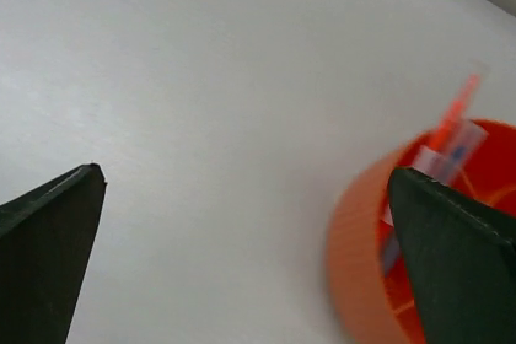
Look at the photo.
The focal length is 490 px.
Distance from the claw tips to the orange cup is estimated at 218 millimetres.
